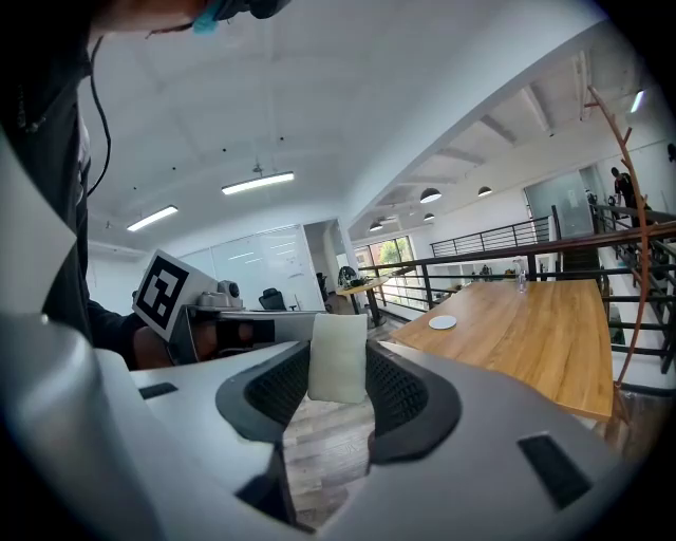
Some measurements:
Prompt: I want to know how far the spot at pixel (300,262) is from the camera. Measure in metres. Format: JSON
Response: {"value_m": 3.55}

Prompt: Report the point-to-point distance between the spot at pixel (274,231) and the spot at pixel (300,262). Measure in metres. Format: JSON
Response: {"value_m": 0.92}

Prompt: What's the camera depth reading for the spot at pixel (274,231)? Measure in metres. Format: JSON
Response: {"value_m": 3.42}

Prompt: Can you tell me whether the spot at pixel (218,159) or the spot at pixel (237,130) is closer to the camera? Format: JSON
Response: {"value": "spot at pixel (237,130)"}

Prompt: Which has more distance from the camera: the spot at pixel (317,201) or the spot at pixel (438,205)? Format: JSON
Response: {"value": "spot at pixel (438,205)"}

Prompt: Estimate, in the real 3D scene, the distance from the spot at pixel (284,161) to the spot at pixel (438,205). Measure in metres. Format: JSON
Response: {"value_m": 7.11}

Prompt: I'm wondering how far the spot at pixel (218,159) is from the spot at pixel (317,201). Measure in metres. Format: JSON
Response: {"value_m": 2.30}

